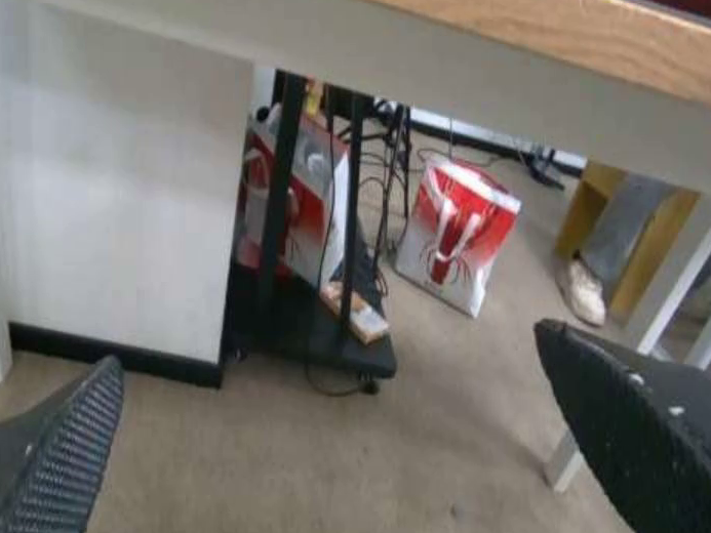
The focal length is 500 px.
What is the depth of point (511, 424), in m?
1.261
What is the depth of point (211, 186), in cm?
91.7
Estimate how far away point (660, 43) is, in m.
0.202
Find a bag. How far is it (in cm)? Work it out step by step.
Position in the image: (464, 215)
Edges: (410, 217), (498, 251)
Size in pixels = √((498 − 410)² + (251 − 217)²) = 94 px
Physical size ≈ 27.4 cm
Depth = focal length × physical size / size in pixels = 500 × 27.4 / 94 = 145.7 cm
